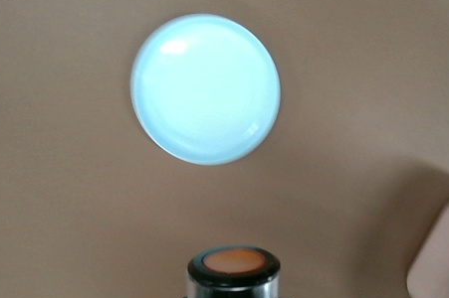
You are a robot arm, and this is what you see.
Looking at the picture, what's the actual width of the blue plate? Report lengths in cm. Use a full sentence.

The blue plate is roughly 19.1 cm across.

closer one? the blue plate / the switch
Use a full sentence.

Of the blue plate and the switch, the shallower in depth is the switch.

